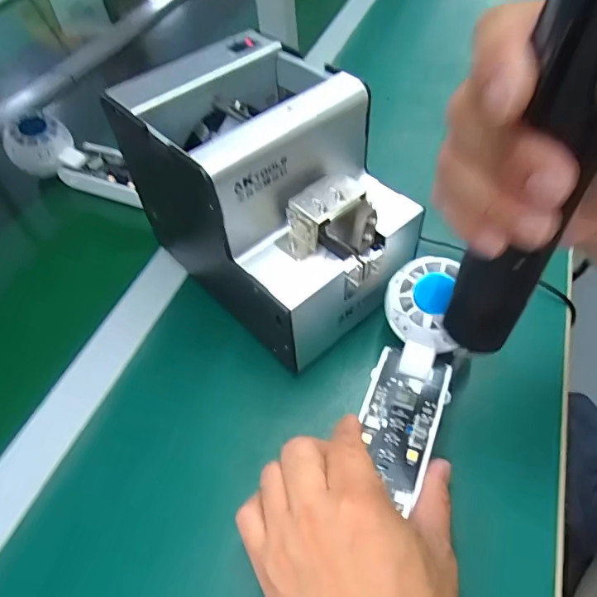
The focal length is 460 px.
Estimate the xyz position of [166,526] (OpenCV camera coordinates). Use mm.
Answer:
(-81, 140, 284)

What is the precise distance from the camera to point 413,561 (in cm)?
19.6

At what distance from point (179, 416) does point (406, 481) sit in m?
0.155

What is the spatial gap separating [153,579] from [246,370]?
13.7 cm

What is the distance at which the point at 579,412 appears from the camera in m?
0.482

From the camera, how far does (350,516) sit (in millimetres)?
200

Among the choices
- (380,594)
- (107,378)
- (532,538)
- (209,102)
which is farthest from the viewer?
(107,378)

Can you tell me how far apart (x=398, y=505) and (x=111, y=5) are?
163.8 cm

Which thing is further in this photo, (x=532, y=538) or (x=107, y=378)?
(x=107, y=378)

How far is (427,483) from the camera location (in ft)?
0.819

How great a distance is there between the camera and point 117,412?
1.038 ft

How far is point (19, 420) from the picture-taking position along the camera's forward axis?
681mm

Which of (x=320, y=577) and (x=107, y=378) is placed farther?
(x=107, y=378)

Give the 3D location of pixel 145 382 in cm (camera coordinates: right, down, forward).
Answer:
(-10.7, 5.9, 32.5)

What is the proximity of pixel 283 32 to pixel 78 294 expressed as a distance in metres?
0.456

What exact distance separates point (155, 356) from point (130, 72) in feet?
4.123

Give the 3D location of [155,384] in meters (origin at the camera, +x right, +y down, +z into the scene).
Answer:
(-0.101, 0.061, 0.325)

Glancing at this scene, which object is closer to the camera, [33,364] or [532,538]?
[532,538]

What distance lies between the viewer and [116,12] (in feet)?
4.636

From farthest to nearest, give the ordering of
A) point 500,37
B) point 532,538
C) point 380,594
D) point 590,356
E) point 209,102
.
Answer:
1. point 590,356
2. point 209,102
3. point 532,538
4. point 380,594
5. point 500,37

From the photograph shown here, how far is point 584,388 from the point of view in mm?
512

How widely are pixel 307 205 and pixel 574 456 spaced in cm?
38.5

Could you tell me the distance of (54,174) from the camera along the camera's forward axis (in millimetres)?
484
